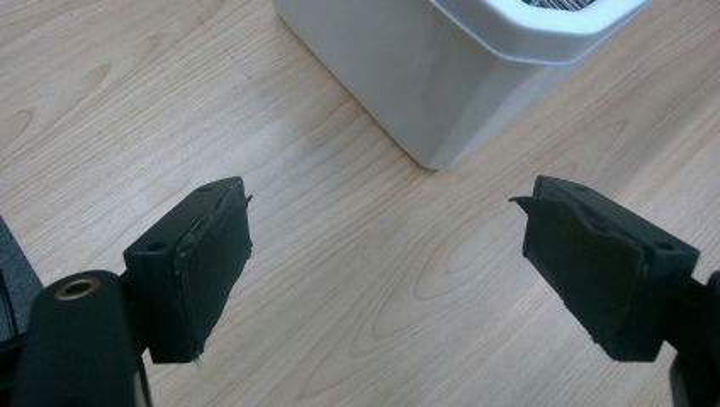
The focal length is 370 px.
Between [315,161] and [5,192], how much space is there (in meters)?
0.168

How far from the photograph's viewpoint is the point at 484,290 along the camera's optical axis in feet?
0.650

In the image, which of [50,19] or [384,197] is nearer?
[384,197]

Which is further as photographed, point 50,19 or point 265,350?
point 50,19

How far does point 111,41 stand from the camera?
0.228 m

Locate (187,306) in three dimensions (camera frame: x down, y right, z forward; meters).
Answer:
(0.020, -0.034, 0.072)

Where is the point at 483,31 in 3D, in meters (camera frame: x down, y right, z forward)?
(-0.046, 0.033, 0.098)

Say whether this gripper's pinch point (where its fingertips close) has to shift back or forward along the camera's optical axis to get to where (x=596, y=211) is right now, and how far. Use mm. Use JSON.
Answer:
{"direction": "back", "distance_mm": 33}

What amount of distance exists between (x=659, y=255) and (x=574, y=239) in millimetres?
19

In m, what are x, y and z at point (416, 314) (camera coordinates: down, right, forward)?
(0.058, 0.030, 0.193)

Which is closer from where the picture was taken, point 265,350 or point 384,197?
point 265,350

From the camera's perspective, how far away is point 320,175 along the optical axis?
21.1 cm

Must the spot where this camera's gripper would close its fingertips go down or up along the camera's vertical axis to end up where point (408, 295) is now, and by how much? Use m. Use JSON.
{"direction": "down", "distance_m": 0.041}

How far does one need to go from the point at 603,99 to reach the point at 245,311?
0.252 meters

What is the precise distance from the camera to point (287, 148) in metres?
0.215

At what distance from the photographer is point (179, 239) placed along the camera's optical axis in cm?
7.3

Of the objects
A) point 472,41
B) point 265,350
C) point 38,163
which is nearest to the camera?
point 472,41

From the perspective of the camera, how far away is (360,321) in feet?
0.624

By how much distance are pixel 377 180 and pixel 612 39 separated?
0.632ft

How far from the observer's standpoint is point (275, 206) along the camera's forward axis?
20.5 cm

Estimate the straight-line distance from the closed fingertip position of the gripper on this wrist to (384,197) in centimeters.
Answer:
9.7

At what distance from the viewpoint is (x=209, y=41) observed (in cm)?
23.2

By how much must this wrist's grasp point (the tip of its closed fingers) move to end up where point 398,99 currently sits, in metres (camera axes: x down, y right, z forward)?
(-0.057, 0.008, 0.062)

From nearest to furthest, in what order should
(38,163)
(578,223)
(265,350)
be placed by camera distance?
1. (578,223)
2. (265,350)
3. (38,163)

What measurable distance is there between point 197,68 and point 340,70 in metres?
0.091

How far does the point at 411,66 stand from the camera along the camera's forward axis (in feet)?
0.491

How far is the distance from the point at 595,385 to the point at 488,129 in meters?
0.142
